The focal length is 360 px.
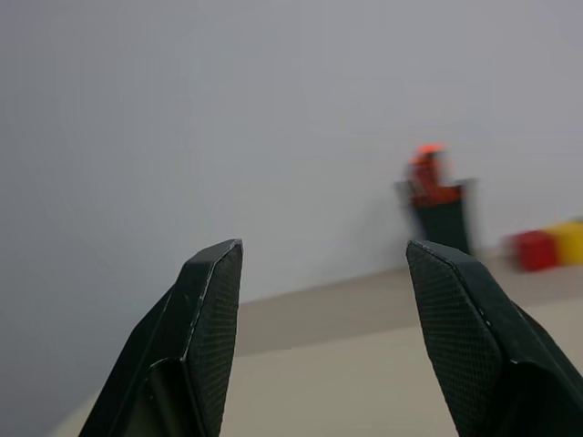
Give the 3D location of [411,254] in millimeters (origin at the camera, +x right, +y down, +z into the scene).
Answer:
(34, 10, 103)

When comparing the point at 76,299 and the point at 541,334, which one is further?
the point at 76,299

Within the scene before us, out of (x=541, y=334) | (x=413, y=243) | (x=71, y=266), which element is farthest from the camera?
(x=71, y=266)

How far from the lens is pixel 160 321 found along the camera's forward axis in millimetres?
65

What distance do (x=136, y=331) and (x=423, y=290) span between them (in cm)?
6.8

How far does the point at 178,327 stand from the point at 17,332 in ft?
3.387

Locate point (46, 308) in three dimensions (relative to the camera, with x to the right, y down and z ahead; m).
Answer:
(-0.557, 0.198, 0.810)

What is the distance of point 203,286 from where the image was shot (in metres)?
0.071

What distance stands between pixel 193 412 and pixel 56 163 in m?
0.875

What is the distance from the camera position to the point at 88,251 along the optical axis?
764mm

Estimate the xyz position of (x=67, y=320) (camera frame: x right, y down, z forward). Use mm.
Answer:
(-502, 222, 802)

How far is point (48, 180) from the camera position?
0.772m

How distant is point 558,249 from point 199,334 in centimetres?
48.0

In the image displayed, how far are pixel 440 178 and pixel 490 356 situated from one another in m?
0.420

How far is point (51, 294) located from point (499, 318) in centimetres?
94.2

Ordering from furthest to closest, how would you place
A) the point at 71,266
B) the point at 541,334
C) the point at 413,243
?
the point at 71,266
the point at 413,243
the point at 541,334

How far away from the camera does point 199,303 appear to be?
0.220ft

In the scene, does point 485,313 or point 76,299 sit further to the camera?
point 76,299

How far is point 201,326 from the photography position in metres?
0.066

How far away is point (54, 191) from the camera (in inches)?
30.31

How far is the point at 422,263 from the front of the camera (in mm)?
93

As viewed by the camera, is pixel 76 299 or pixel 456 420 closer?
pixel 456 420

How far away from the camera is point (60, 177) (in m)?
0.768
